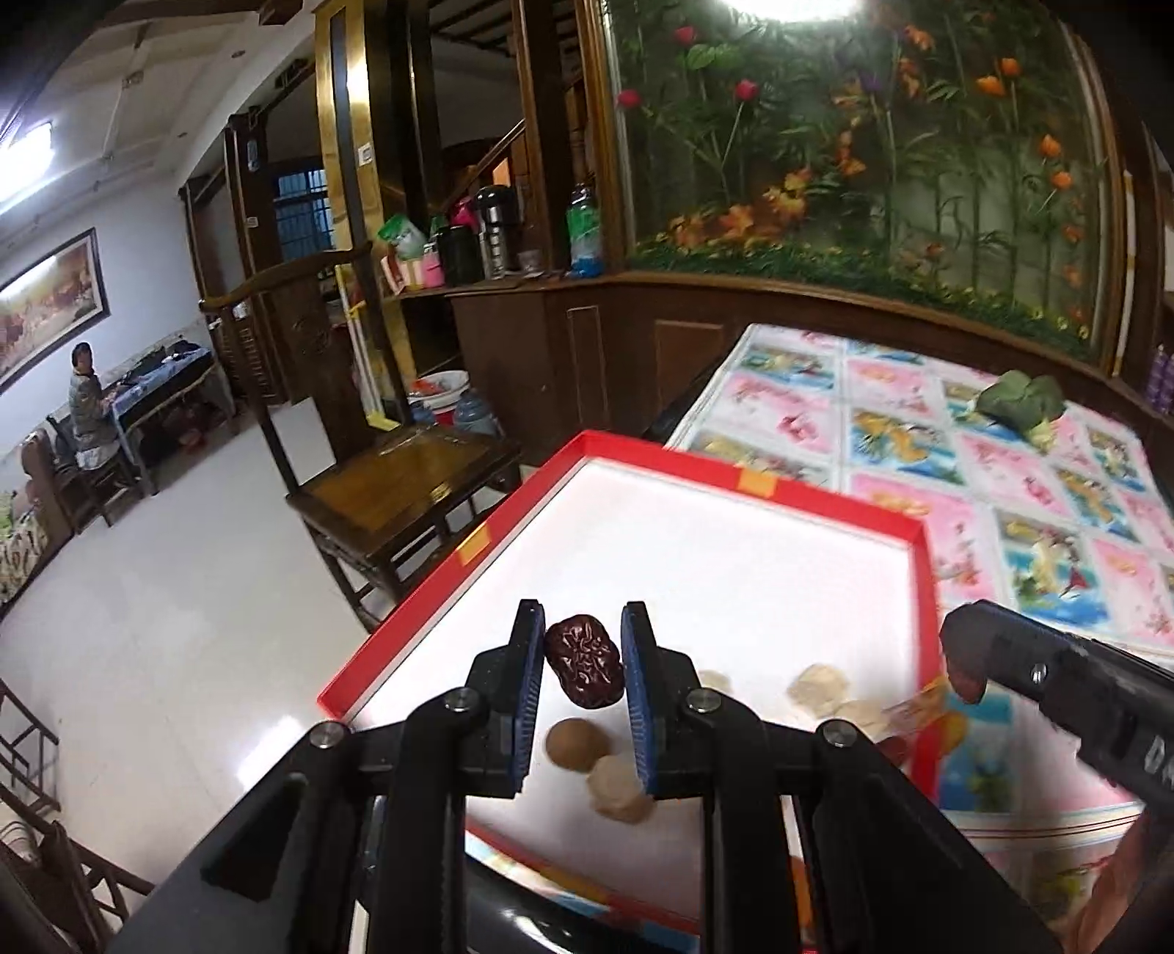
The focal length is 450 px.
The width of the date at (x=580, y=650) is 0.7 inches.
